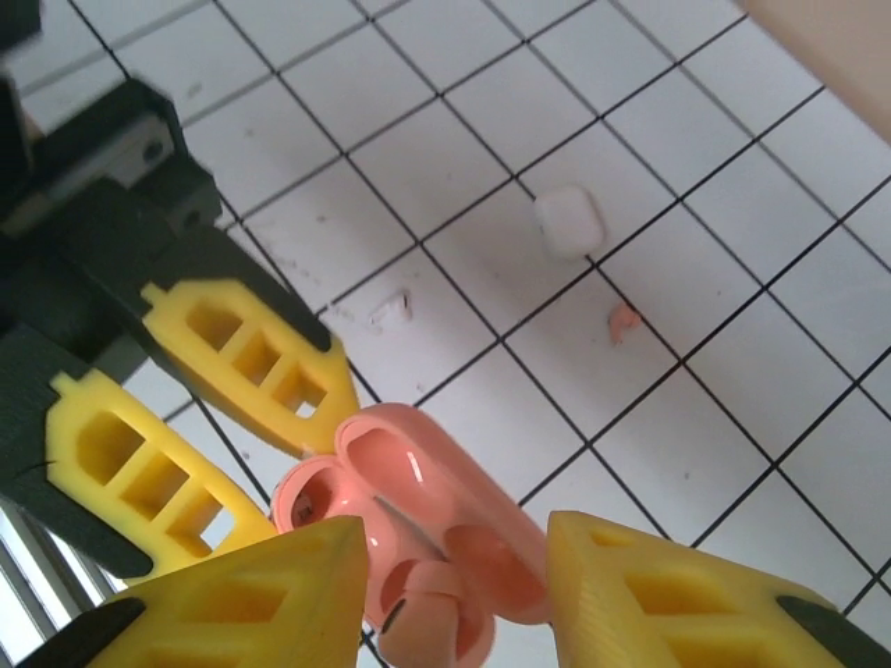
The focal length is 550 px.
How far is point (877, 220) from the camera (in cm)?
46.9
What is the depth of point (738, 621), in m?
0.06
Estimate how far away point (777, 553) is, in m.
0.39
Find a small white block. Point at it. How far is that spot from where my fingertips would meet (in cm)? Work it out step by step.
Where the fingertips would meet: pixel (457, 542), depth: about 9.3 cm
Small white block: pixel (571, 223), depth: about 42.9 cm
Forward = object depth - fingertip depth = 42.9 - 9.3 = 33.6 cm
Right of the fingertips: about 9.7 cm
Down from the fingertips: about -12.5 cm
Straight-line distance = sqrt(forward^2 + right^2 + down^2) = sqrt(33.6^2 + 9.7^2 + (-12.5)^2) = 37.1 cm
